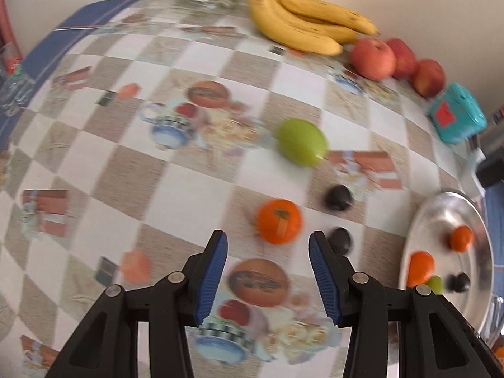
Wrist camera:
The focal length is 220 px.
Measuring distance in pixels from the image's bottom edge, which of the green fruit near (303,144) or the orange near (423,265) is farther?

the green fruit

Does nudging the green fruit near (303,144) on its left side, as the camera sees it, move it farther or closer, relative to the orange near (423,265)?

closer

Would pushing the green fruit near (303,144) to the left, as seen from the camera, move it toward the orange near (423,265)?

no

